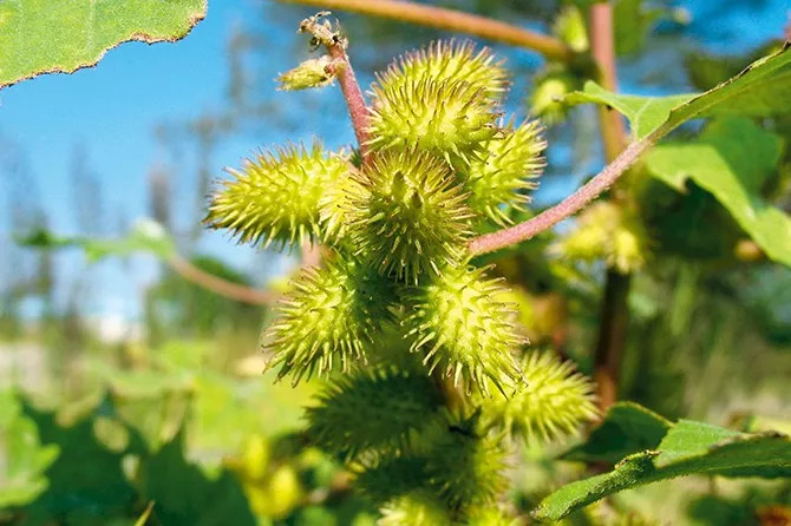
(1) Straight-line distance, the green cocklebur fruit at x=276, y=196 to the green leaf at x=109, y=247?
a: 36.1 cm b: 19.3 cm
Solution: b: 19.3 cm
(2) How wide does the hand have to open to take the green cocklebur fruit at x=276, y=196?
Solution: 1.6 cm
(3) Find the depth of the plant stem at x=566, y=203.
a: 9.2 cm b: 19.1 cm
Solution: b: 19.1 cm
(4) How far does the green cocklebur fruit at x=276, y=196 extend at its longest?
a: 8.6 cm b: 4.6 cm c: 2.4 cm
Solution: c: 2.4 cm
